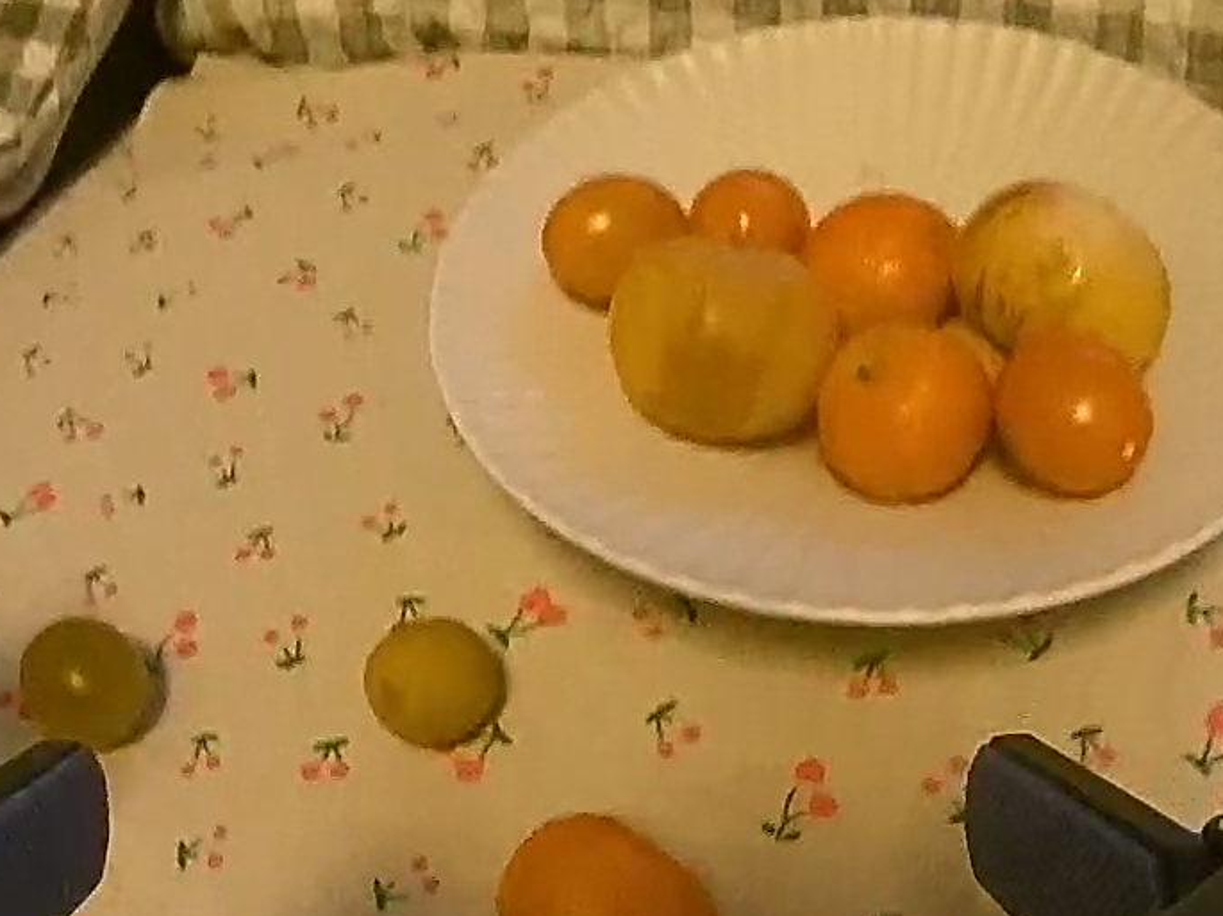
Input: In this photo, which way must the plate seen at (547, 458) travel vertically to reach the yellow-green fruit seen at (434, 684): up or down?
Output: Down
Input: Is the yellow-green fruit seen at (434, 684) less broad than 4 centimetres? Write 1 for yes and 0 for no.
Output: 1
